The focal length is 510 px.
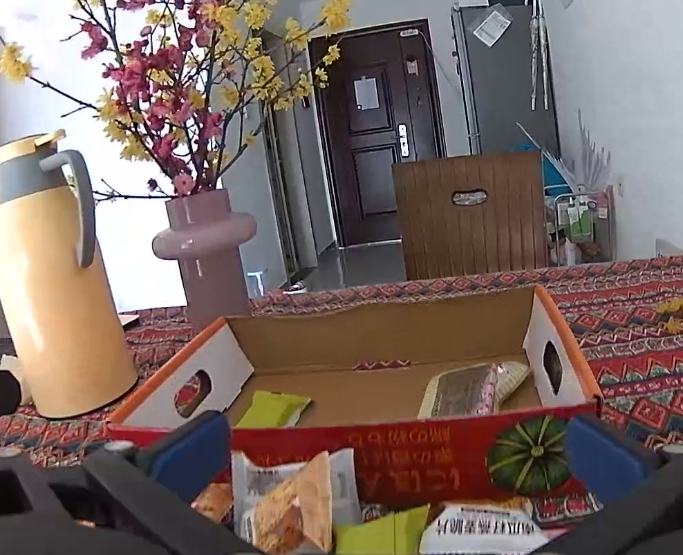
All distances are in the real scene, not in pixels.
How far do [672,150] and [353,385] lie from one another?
1.287m

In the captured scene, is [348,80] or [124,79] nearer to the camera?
[124,79]

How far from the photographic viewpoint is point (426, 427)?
0.893 feet

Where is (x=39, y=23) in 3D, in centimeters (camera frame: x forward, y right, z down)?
(291.4, -222.5, -181.8)

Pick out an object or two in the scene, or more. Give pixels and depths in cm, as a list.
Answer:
- green packet [381, 532]: 22.4 cm
- orange biscuit packet [287, 508]: 24.3 cm

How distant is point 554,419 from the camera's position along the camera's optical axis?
0.257 metres

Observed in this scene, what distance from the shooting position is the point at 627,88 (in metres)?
1.524

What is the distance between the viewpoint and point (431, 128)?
4.667 meters

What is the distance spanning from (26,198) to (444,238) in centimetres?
102.5

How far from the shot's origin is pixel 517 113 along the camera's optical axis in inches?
114.36

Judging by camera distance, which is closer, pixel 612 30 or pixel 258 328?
pixel 258 328

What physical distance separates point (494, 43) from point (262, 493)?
312.3 centimetres

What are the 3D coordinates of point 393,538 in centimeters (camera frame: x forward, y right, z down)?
(22.0, 2.2, 12.2)

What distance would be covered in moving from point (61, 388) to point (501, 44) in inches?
119.99

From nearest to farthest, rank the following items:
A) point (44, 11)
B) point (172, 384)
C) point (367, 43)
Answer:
point (172, 384) < point (44, 11) < point (367, 43)

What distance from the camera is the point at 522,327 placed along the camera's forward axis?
473mm

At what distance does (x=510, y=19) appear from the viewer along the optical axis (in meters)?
2.741

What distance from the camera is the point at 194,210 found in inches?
25.84
